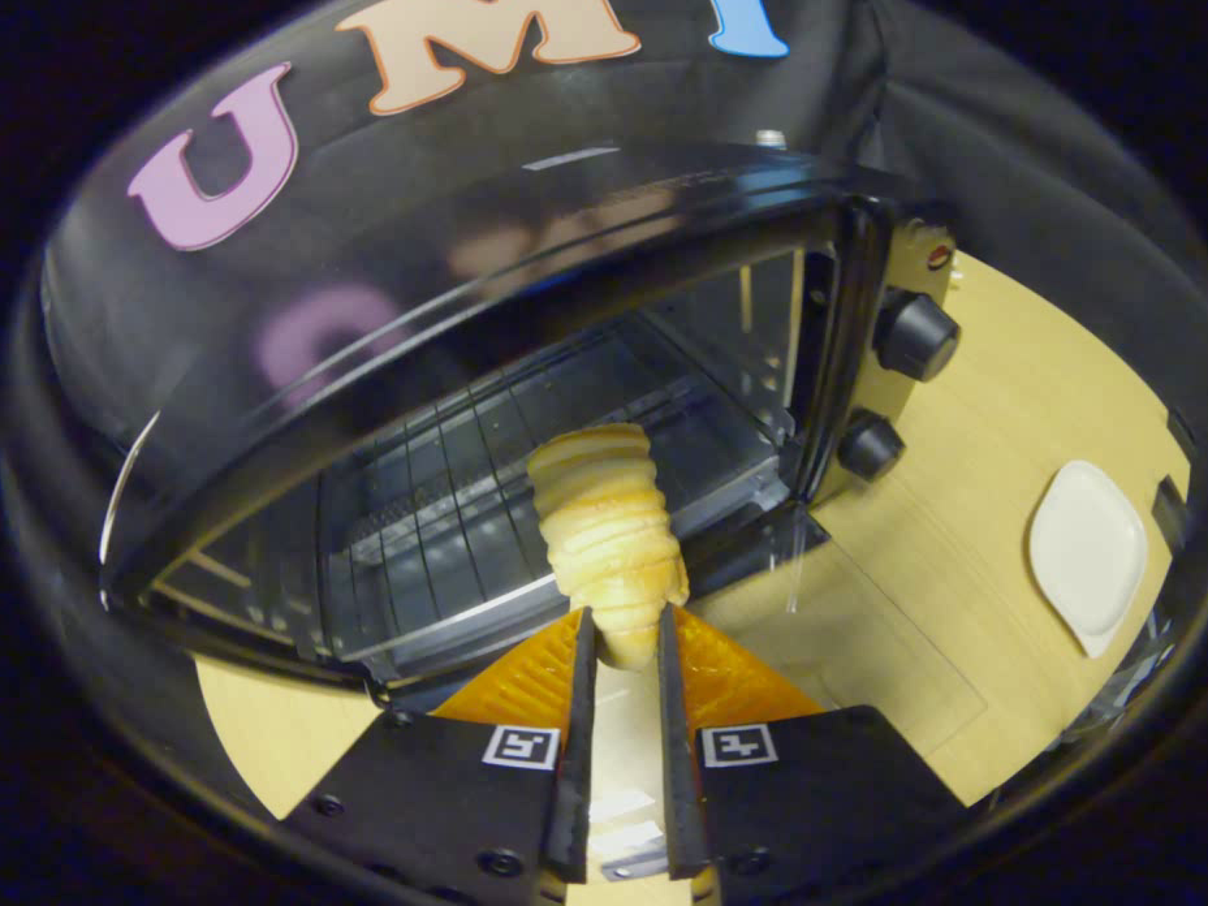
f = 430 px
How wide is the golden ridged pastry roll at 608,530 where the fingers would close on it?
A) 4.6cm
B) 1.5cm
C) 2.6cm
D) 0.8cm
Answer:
A)
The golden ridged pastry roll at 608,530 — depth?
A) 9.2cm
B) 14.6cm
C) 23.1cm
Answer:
B)
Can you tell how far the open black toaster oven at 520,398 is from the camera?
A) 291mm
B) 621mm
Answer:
A)
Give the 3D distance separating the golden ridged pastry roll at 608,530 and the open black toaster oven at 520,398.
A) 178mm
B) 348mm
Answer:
A)
